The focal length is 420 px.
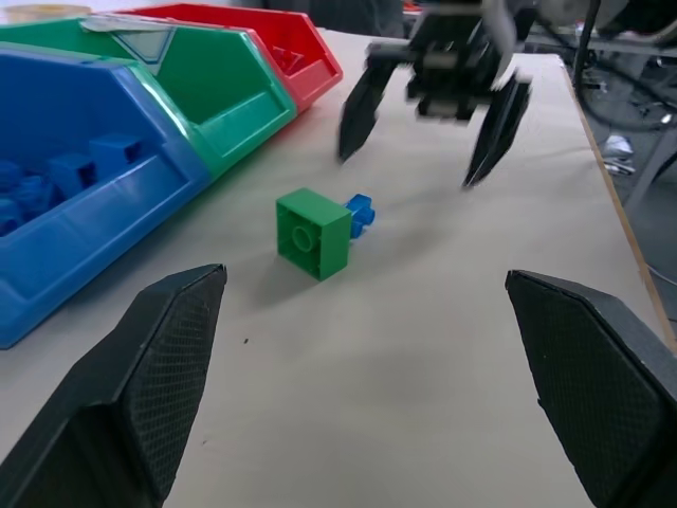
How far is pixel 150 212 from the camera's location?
17.9 centimetres

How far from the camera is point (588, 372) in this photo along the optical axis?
0.231 feet

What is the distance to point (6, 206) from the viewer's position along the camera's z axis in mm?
171

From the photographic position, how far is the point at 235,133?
0.242m

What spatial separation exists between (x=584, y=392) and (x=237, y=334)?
127 mm

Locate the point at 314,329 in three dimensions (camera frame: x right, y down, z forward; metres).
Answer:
(-0.010, 0.030, 0.172)

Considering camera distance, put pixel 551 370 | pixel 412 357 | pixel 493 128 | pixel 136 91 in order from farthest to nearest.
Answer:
pixel 493 128 → pixel 136 91 → pixel 412 357 → pixel 551 370

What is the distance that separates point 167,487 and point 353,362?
97mm

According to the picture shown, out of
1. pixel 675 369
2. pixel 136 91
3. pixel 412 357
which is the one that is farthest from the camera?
pixel 136 91

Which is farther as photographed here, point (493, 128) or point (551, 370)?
point (493, 128)

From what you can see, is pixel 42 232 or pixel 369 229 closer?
pixel 42 232

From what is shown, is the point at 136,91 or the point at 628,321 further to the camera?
the point at 136,91

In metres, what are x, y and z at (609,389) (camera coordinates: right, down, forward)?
(0.043, 0.021, 0.065)

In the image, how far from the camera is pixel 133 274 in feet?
0.631

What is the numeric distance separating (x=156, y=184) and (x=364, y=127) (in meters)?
0.153

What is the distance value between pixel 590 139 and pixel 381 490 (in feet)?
1.222

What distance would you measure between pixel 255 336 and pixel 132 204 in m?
0.076

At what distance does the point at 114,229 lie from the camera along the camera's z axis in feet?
0.537

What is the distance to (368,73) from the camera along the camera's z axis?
276 mm

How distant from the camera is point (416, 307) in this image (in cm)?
18.5

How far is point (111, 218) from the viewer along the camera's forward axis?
0.165 metres

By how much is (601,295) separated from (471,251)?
0.478 feet

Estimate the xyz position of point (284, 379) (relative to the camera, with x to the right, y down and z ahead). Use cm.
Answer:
(-2.0, 4.5, 15.0)
